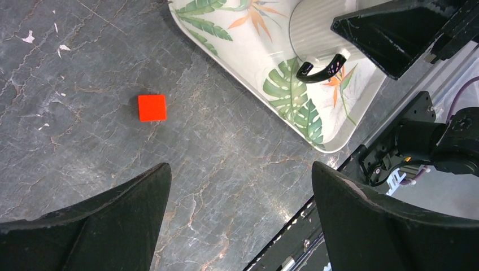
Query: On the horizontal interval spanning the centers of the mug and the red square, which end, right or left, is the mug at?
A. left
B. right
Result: B
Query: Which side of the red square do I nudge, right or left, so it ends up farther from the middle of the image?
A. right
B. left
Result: A
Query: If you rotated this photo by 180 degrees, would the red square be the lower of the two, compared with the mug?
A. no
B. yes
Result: A
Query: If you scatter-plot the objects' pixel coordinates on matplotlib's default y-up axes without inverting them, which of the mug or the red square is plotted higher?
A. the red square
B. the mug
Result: A
